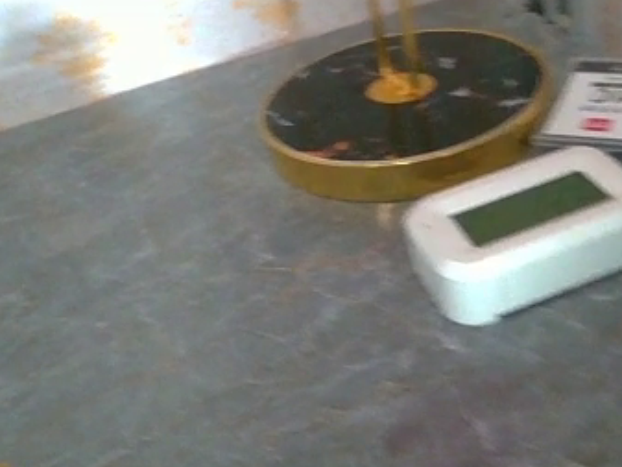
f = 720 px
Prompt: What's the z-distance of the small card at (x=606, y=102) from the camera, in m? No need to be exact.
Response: Its depth is about 0.34 m.

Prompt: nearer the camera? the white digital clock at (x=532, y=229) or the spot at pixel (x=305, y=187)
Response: The white digital clock at (x=532, y=229) is closest.

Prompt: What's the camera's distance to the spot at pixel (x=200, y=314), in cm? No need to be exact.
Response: Looks like 30 cm.

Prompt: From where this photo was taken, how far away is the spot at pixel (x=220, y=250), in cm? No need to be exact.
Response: 34 cm or so.

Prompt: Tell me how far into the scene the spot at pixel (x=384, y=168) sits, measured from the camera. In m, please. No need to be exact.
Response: Close to 0.33 m.

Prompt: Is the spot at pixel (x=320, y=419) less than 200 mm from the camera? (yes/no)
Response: no

